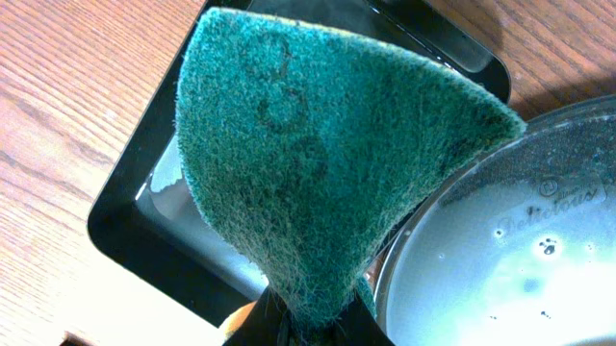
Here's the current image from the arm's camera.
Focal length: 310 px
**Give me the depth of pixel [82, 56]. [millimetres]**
Approx. 242 millimetres.

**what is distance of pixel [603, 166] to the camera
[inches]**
Approx. 8.8 inches.

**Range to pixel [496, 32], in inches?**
Approx. 8.5 inches.

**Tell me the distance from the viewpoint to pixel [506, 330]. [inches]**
Approx. 10.1 inches.

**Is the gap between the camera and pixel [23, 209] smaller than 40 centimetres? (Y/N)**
Y.

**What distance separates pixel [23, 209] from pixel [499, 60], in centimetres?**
Approx. 39.5 centimetres.

